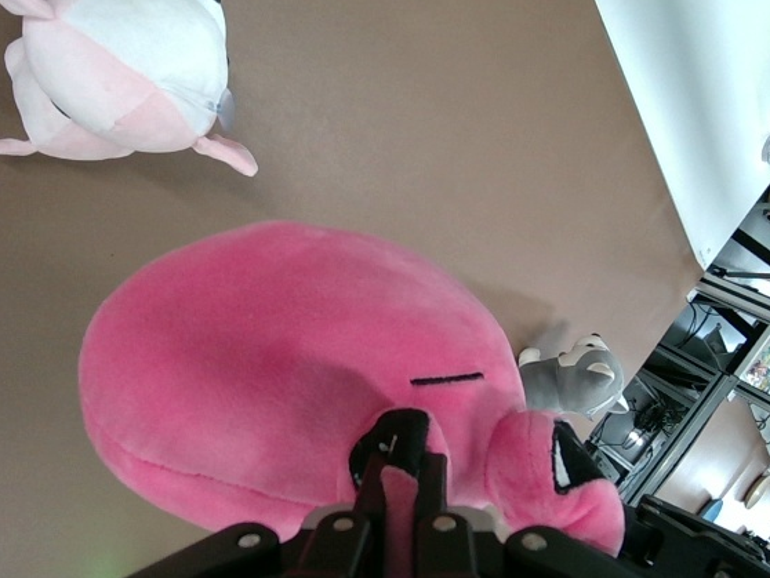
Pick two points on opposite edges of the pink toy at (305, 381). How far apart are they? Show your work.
Actual span: about 15.3 cm
Opposite edges: (79, 370), (524, 392)
Span in pixels = sqrt((524 - 79)^2 + (392 - 370)^2) = 446 px
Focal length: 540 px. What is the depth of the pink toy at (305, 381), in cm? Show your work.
Depth = focal length * actual span / span in pixels = 540 * 15.3 / 446 = 18.5 cm
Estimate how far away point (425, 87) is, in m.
0.581
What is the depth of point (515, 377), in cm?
20.2
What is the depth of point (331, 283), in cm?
19.7
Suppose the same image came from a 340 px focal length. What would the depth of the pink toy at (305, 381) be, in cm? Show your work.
Depth = focal length * actual span / span in pixels = 340 * 15.3 / 446 = 11.7 cm
